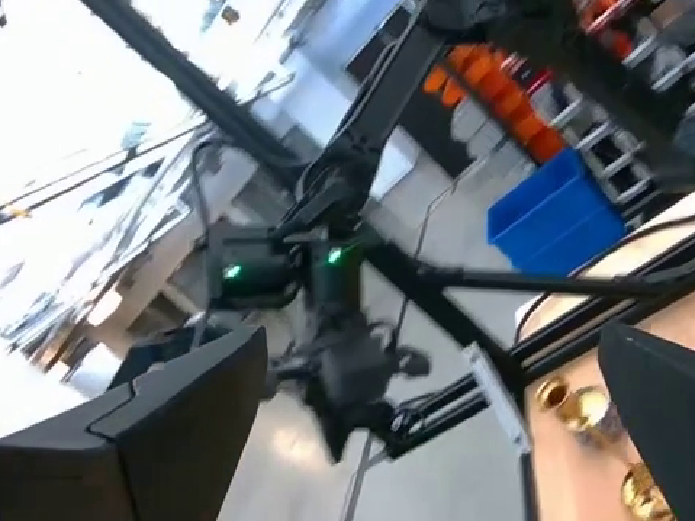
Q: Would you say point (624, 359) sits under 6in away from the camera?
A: Yes.
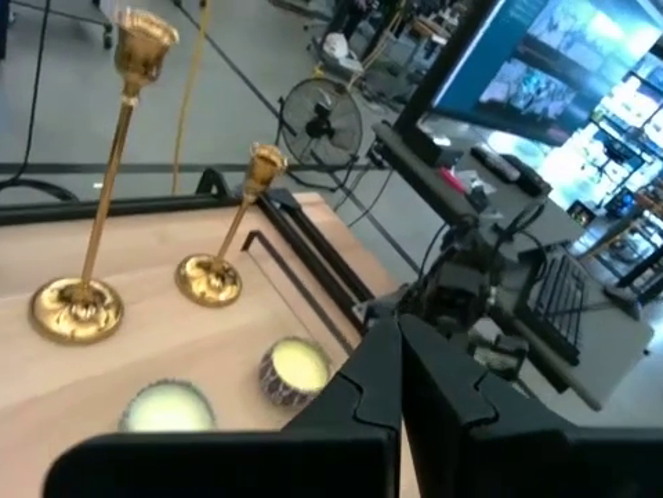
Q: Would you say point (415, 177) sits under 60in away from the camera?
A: Yes.
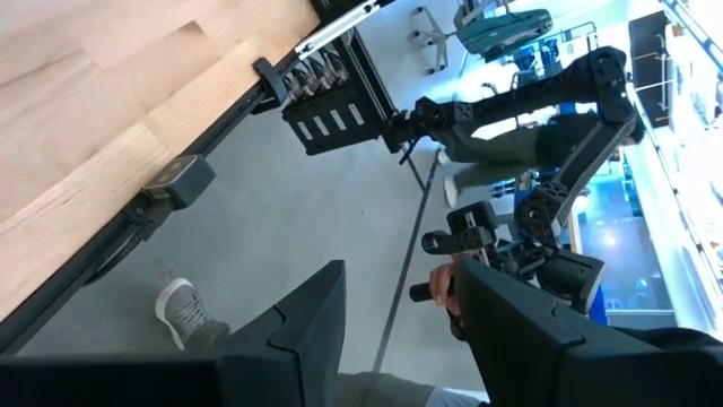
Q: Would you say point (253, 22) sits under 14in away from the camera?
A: No.
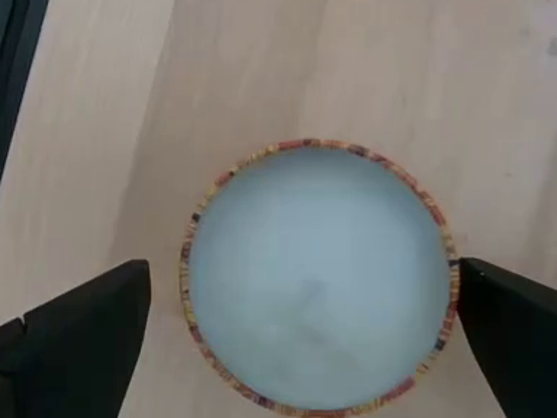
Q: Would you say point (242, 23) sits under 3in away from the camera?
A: No.
